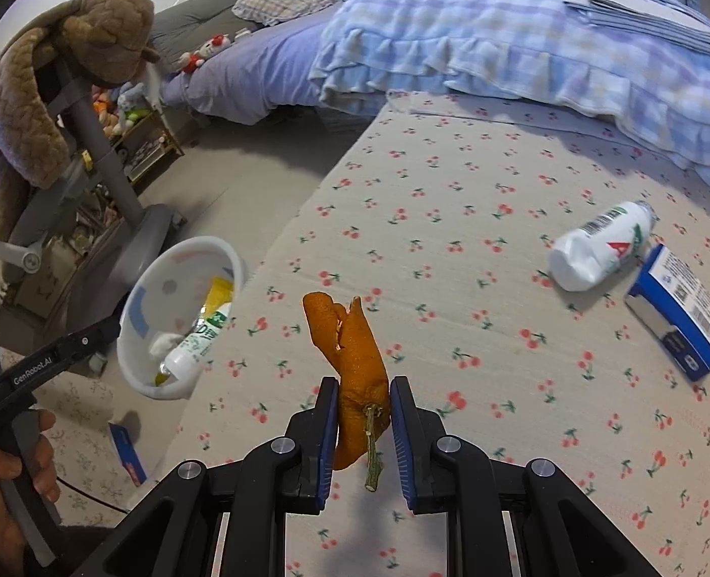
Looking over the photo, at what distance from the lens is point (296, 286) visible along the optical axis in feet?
0.793

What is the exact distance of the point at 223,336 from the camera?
0.238 metres

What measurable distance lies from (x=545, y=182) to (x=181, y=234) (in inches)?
40.55

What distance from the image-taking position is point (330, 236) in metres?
0.260

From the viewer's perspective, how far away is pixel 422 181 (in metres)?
0.267

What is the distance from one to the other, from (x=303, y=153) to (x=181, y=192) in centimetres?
57.5

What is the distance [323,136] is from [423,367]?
3.217 ft

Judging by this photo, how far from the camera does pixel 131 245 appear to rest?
2.600ft

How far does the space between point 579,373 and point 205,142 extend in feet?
5.598

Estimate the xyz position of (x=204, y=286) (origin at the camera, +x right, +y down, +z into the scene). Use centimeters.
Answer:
(-20.6, -0.5, 39.1)

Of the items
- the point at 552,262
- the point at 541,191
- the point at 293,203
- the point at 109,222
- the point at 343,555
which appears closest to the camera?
the point at 343,555

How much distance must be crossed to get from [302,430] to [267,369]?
0.136 m

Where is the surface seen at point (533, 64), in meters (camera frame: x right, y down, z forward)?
(0.180, -0.238, 0.221)

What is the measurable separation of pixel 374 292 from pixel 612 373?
175mm

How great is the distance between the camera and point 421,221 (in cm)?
24.3

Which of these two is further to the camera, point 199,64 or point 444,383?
point 199,64

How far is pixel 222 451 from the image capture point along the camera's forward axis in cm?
18.5

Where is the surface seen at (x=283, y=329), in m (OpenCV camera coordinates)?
(-0.053, 0.030, 0.224)

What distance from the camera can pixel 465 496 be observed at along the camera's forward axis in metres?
0.053

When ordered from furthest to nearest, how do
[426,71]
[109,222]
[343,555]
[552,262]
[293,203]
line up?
[109,222]
[293,203]
[426,71]
[552,262]
[343,555]

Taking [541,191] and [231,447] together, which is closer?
[231,447]

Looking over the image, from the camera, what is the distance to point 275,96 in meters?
0.716

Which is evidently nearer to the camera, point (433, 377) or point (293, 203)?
point (433, 377)
